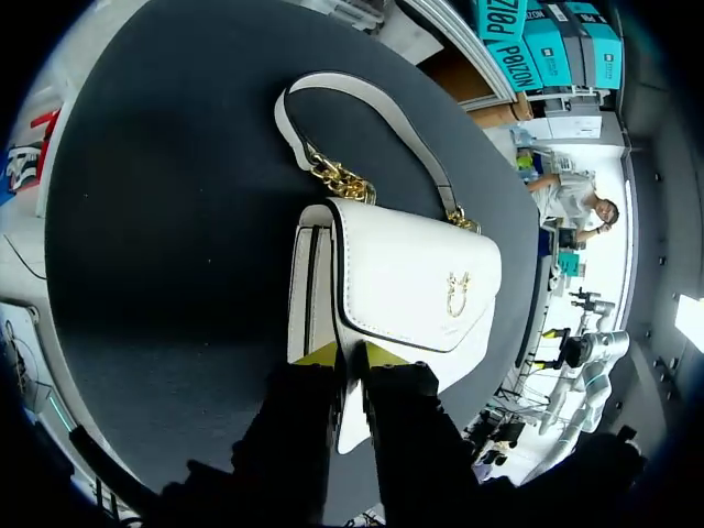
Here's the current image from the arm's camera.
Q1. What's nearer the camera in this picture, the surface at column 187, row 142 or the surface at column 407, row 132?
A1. the surface at column 187, row 142

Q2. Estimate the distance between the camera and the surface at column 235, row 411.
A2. 115mm

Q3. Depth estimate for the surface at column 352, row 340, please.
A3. 103mm

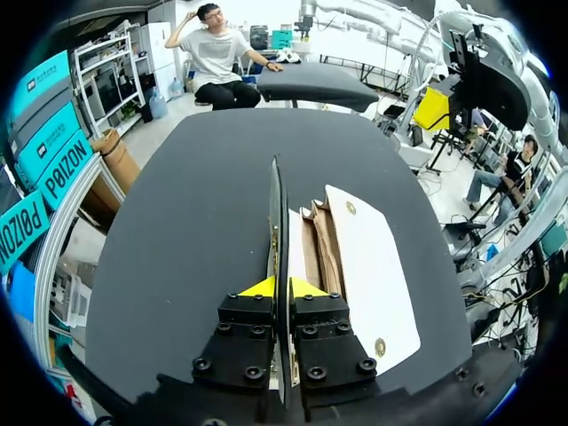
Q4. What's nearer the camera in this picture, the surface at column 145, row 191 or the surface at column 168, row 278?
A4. the surface at column 168, row 278

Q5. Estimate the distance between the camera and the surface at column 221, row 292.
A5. 223mm

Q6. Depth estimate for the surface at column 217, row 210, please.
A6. 305mm

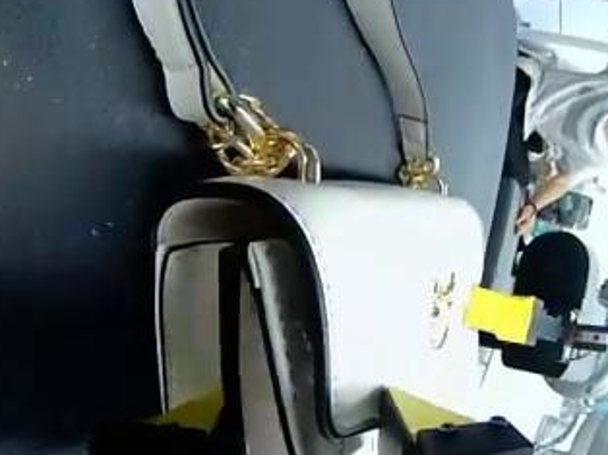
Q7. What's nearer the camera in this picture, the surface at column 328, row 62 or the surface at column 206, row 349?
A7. the surface at column 206, row 349

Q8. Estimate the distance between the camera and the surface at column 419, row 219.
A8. 140mm

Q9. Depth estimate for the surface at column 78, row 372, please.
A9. 87mm

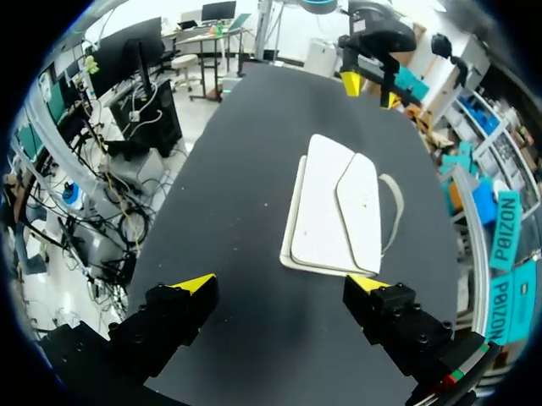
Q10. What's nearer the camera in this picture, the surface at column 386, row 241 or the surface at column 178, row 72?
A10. the surface at column 386, row 241

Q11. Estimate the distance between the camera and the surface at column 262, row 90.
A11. 424mm

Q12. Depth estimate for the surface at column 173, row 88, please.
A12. 1599mm

